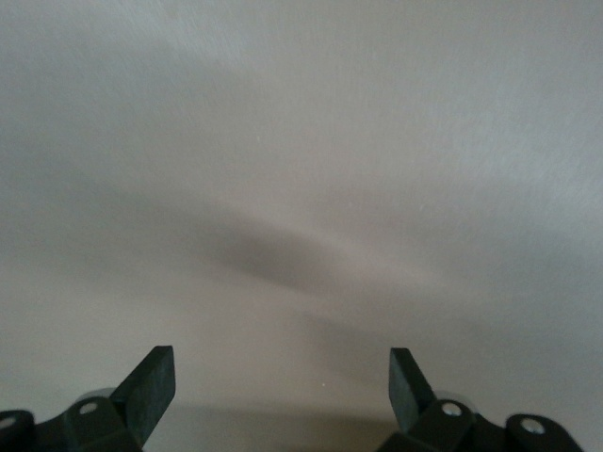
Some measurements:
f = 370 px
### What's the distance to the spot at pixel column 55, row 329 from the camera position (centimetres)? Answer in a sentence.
Measured from the camera, the spot at pixel column 55, row 329 is 24.7 cm away.

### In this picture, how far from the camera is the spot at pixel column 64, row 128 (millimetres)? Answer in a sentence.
The camera sees the spot at pixel column 64, row 128 at a depth of 206 mm.

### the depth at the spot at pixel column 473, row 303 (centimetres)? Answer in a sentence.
The range from the camera to the spot at pixel column 473, row 303 is 22.2 cm.

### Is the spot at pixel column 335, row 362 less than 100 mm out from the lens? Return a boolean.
false

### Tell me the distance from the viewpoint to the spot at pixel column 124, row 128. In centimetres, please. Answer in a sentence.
Seen from the camera, the spot at pixel column 124, row 128 lies at a depth of 20.4 cm.

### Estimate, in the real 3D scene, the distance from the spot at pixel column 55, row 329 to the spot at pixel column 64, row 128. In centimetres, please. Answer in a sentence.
A straight line from the spot at pixel column 55, row 329 to the spot at pixel column 64, row 128 would be 13.6 cm long.

